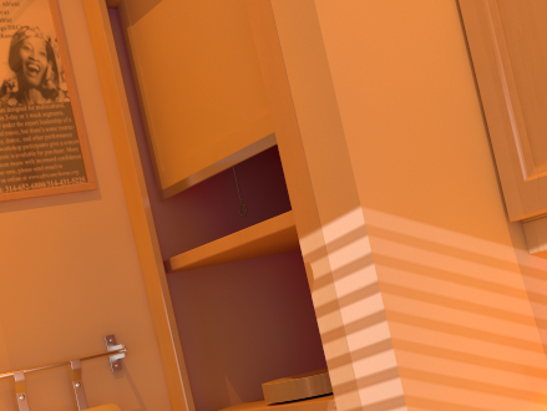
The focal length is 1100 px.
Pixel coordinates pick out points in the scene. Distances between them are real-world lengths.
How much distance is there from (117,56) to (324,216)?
30.1 inches

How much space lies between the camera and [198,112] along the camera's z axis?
203 cm

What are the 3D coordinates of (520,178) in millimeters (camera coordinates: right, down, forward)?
(367, -38, 1689)

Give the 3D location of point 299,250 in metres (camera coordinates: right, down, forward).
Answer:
(0.06, 0.10, 2.37)

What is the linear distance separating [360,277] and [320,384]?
335mm

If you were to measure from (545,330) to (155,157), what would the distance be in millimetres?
849

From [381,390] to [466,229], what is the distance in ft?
0.91

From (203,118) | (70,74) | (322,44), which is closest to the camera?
(322,44)

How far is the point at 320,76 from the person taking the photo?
1.62 metres

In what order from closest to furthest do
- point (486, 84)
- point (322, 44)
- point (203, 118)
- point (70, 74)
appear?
point (322, 44)
point (486, 84)
point (203, 118)
point (70, 74)

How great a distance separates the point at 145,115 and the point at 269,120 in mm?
427

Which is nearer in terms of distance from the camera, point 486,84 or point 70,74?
point 486,84

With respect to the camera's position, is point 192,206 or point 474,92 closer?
point 474,92

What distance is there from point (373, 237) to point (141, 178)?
68cm

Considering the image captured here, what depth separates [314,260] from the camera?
5.52 ft

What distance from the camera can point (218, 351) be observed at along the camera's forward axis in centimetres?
220

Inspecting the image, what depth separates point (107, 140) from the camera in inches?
85.6

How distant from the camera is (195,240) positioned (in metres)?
2.23

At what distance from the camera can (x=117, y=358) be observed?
208 cm

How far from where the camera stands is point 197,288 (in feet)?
7.26

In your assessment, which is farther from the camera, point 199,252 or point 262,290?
point 262,290

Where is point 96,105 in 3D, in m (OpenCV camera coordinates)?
(-0.35, -0.20, 2.18)

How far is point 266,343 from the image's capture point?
2.27m
